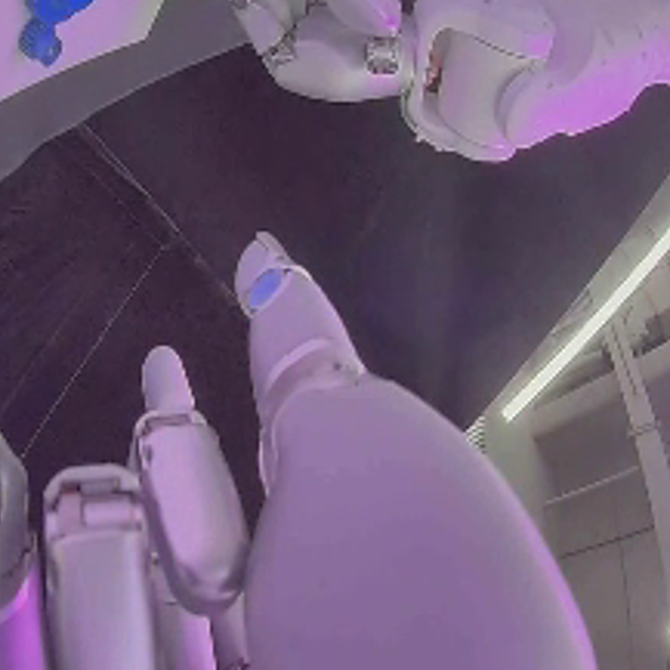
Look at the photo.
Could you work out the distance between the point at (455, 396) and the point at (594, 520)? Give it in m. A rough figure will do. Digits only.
2.0
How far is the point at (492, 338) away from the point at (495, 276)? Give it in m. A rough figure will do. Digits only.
0.2
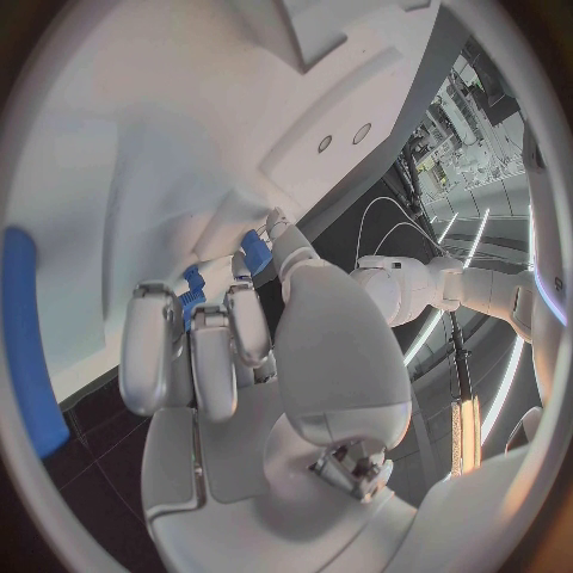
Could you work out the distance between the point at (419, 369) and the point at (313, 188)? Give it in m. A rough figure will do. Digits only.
3.7
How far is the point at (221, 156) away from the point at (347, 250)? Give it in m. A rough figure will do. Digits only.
0.6
